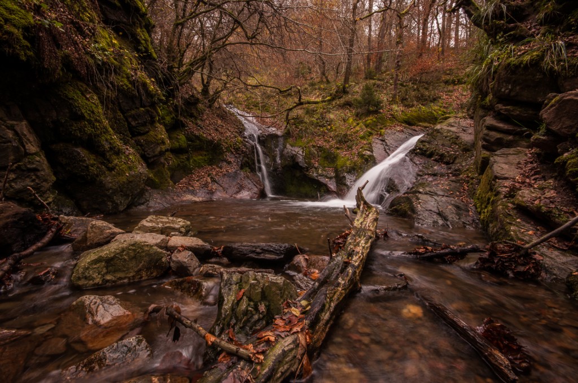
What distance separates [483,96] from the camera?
7.34m

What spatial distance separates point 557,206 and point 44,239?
8.04 meters

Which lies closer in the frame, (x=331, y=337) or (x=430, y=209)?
(x=331, y=337)

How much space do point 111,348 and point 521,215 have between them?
19.8ft

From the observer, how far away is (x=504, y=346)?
217cm

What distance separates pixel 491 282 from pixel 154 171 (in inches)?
354

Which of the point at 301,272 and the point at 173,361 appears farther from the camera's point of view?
the point at 301,272

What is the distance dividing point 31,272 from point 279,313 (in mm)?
3474

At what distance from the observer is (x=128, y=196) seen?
671cm

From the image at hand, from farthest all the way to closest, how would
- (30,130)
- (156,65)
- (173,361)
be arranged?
(156,65) → (30,130) → (173,361)

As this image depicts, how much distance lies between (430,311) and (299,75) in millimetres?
8997

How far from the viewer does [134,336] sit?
7.41ft

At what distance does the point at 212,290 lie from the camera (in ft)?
10.3

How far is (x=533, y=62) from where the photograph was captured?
517 cm

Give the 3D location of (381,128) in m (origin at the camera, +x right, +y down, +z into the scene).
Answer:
(4.53, -3.05, 12.16)

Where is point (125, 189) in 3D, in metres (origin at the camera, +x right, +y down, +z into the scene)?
(-4.30, -0.04, 6.54)

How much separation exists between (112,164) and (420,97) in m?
15.4

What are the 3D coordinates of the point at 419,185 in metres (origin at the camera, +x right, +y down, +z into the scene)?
(4.05, -0.19, 7.77)

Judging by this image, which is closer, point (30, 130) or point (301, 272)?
point (301, 272)

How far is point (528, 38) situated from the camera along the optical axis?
229 inches

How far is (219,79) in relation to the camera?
363 inches

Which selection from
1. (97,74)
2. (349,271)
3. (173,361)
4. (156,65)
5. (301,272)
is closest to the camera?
(173,361)

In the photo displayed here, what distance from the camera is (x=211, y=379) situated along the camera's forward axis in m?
1.66
